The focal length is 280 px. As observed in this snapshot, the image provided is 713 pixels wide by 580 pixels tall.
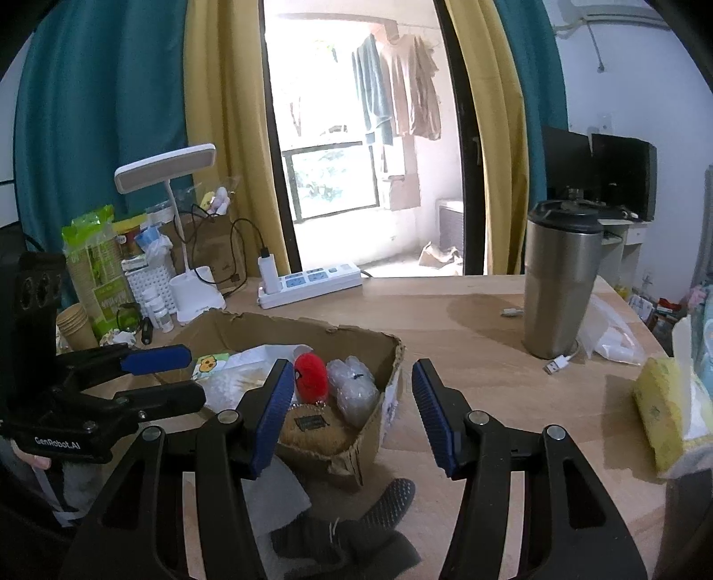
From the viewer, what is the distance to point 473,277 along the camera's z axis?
1.518ft

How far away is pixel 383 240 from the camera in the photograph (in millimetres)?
2567

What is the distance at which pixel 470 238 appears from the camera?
1.181 meters

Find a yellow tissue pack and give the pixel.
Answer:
(664,415)

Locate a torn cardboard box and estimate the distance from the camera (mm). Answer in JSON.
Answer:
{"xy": [356, 459], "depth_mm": 151}

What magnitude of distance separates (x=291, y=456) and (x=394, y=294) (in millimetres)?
334

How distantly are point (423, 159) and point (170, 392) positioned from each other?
2.584 meters

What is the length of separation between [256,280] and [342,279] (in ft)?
0.722

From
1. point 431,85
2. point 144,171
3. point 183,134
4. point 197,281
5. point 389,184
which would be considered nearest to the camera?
point 144,171

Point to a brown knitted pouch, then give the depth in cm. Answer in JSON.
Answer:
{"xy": [314, 430], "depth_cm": 18.9}

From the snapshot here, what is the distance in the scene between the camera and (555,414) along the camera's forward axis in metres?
0.187

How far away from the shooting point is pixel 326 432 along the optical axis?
7.43 inches

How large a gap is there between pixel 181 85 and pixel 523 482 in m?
1.000

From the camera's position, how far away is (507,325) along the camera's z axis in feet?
1.066

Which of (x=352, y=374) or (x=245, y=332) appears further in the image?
(x=245, y=332)

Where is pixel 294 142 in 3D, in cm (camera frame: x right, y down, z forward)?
(-49.1, -126.6, 205.8)

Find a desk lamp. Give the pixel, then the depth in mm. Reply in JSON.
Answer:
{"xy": [196, 292], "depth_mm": 472}

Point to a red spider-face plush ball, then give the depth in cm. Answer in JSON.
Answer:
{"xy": [310, 377], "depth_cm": 22.1}

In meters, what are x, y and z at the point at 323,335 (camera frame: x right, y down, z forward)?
(-0.028, 0.043, 0.270)

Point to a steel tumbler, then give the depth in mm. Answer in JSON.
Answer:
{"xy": [559, 280], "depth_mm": 212}

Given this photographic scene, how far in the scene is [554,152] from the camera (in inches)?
38.25

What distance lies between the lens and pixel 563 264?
20.2cm

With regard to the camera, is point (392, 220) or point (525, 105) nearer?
point (525, 105)
